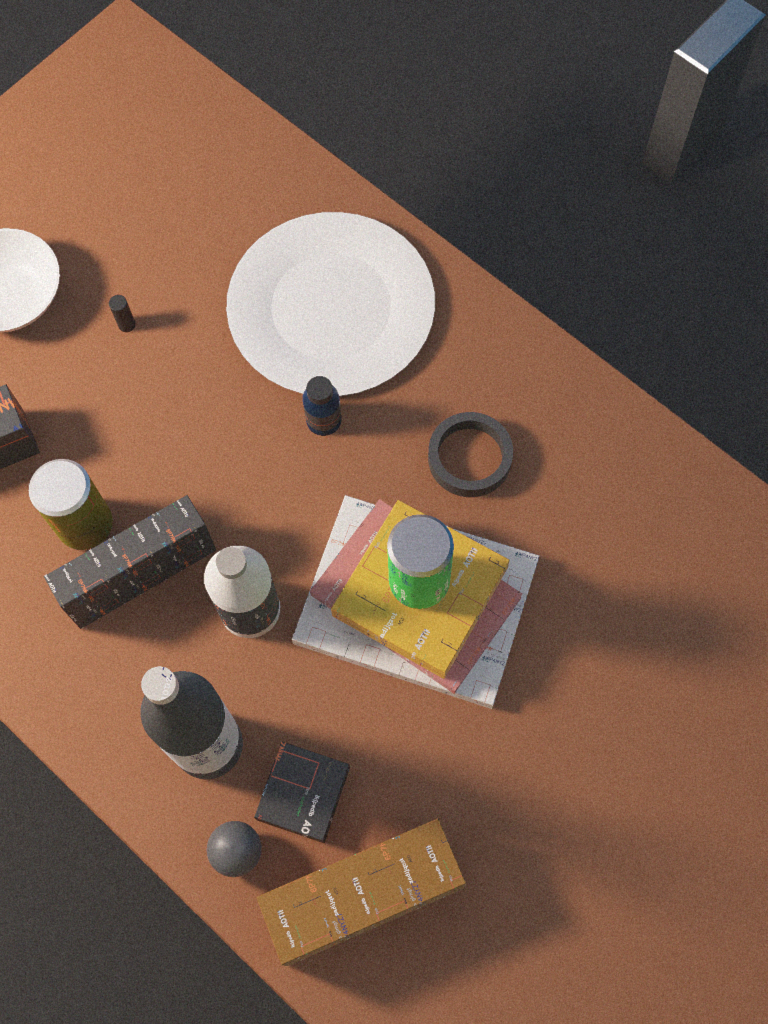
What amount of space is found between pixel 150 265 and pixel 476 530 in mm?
533

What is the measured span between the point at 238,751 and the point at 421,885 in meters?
0.246

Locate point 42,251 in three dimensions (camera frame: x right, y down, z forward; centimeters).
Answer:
(-42.0, -32.0, 158.0)

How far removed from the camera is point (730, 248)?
2.376 meters

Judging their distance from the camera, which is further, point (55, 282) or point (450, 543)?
point (55, 282)

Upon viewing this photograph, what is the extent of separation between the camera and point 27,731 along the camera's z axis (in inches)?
55.39

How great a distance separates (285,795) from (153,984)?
769mm

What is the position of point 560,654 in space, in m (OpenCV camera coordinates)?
(0.196, 0.158, 1.428)

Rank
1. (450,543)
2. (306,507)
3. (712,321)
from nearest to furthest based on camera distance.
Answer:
(450,543), (306,507), (712,321)

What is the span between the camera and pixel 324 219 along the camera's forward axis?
161.1 centimetres

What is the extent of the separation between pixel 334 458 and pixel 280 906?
0.517 metres

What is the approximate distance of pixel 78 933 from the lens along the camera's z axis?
6.482 ft

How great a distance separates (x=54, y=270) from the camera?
5.147 ft

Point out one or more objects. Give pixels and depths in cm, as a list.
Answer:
- bottle (321, 406): 145.9 cm

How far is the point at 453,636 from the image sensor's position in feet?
4.481

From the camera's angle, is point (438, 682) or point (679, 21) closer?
point (438, 682)

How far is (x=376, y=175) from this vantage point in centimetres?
244.3

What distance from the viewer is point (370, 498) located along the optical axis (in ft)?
4.906
